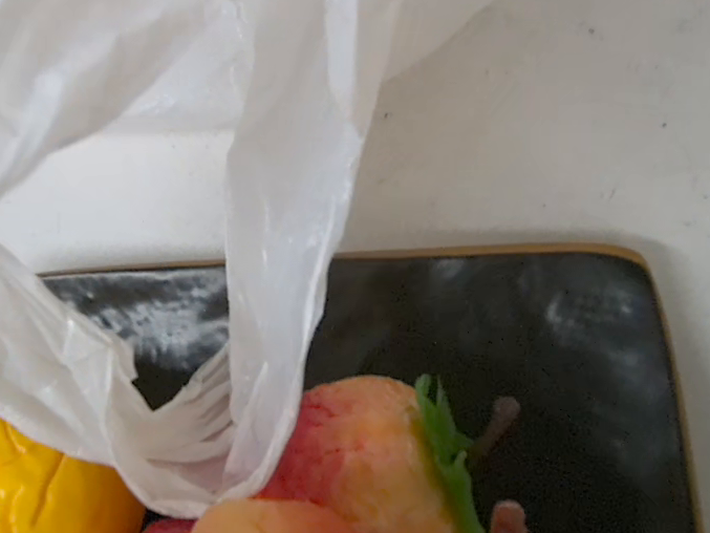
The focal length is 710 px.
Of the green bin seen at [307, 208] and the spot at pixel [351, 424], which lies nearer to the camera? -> no green bin visible
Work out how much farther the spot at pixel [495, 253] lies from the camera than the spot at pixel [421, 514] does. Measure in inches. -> 1.9
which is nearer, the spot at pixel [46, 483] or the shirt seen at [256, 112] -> no shirt visible
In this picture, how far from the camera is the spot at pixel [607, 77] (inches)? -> 9.3
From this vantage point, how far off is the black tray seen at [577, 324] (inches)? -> 7.7
